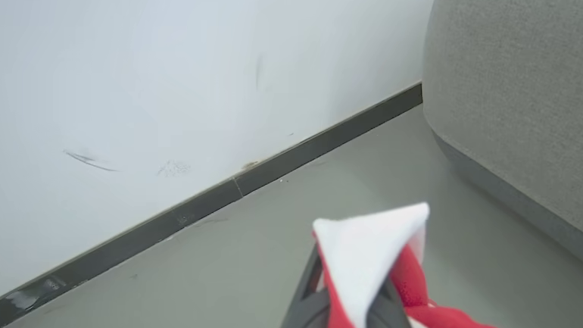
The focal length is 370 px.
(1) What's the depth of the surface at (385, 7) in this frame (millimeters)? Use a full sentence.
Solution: In camera coordinates, the surface at (385, 7) has a depth of 646 mm.
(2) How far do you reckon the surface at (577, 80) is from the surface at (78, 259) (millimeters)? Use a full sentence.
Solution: As the crow flies, the surface at (577, 80) to the surface at (78, 259) is 701 mm.
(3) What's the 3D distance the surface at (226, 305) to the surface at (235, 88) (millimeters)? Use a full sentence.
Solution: The real-world distance between the surface at (226, 305) and the surface at (235, 88) is approximately 326 mm.
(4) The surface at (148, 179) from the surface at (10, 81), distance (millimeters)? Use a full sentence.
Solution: The straight-line distance between the surface at (148, 179) and the surface at (10, 81) is 203 mm.
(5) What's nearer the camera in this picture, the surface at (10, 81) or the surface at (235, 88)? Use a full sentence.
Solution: Of the surface at (10, 81) and the surface at (235, 88), the lower depth value goes to the surface at (10, 81).
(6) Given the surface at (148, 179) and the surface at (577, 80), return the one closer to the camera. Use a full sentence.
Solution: Of the surface at (148, 179) and the surface at (577, 80), the shallower in depth is the surface at (577, 80).
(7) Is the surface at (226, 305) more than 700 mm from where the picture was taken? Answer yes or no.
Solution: no
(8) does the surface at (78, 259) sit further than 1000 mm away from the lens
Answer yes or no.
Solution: no
